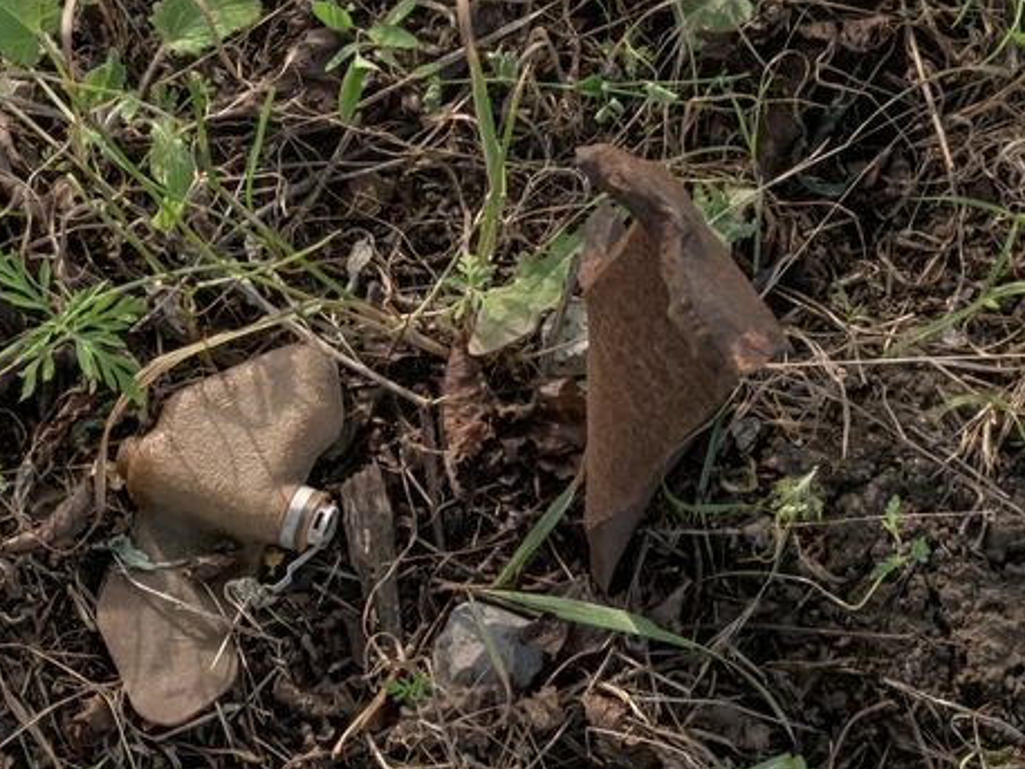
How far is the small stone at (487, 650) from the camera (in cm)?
114.9
